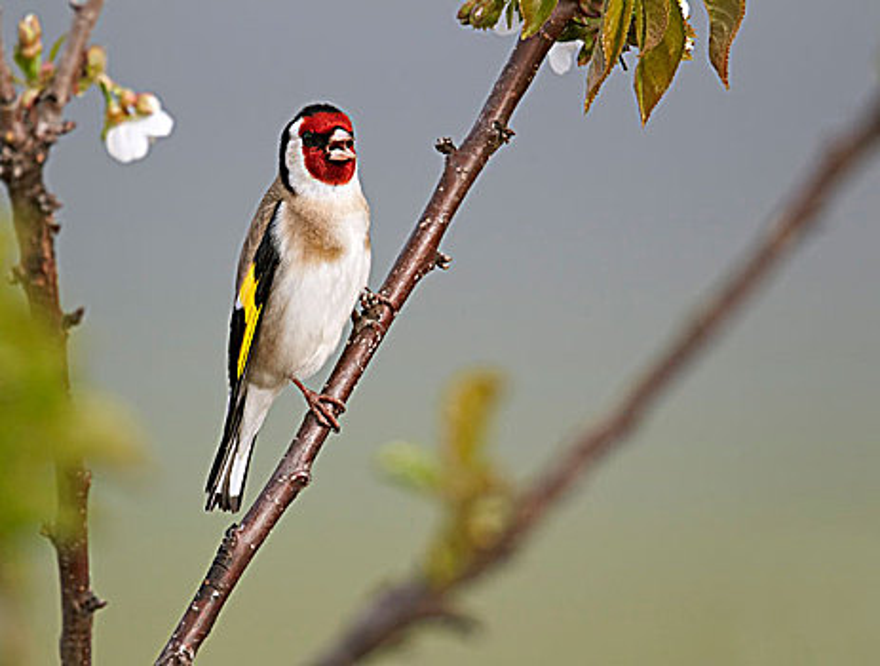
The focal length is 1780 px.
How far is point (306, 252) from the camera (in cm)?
51.8
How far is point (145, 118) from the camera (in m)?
0.340
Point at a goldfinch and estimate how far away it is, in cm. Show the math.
Pixel: (293, 288)
Endpoints: (232, 509), (339, 113)
Size in the image = √((339 - 232)² + (509 - 113)²) = 410 px
Physical size ≈ 12.0 cm
Depth = focal length × physical size / size in the image = 1780 × 12.0 / 410 = 52.1 cm
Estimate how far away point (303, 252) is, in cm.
51.8
